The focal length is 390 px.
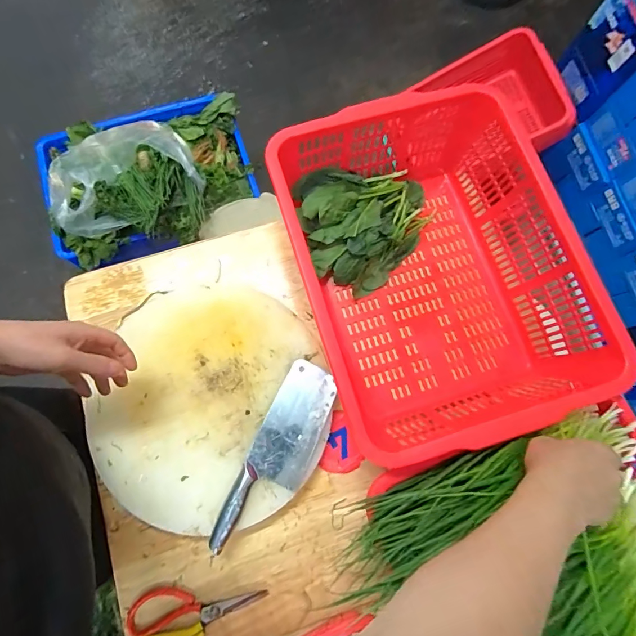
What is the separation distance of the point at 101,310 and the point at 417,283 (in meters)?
0.551

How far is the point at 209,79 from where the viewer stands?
167.8 centimetres

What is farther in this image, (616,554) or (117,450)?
(117,450)

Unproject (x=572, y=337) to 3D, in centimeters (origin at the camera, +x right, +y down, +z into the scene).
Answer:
(37.5, 2.8, 59.1)

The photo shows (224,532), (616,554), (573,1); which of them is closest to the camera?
(616,554)

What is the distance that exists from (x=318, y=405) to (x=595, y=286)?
1.421ft

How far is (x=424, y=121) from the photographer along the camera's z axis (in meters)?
0.631

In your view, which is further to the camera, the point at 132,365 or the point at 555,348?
the point at 555,348

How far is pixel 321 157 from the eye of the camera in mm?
630

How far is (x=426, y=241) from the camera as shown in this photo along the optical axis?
71.3cm

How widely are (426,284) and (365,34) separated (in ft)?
5.421

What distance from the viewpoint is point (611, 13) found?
1.094m

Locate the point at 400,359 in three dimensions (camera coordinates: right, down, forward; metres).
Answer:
(0.138, 0.070, 0.663)

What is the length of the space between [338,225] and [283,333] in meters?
0.205

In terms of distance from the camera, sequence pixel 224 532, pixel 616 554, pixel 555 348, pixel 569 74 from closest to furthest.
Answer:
pixel 616 554 < pixel 224 532 < pixel 555 348 < pixel 569 74

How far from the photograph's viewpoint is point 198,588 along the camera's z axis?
0.577m

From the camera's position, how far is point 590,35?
1171 millimetres

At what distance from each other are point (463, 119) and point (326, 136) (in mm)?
233

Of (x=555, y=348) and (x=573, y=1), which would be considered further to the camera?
(x=573, y=1)

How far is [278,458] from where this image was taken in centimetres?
57.7

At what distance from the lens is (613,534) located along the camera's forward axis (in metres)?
0.453

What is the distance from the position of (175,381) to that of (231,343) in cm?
10.2

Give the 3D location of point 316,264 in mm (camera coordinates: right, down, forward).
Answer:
(-4, -91, 662)
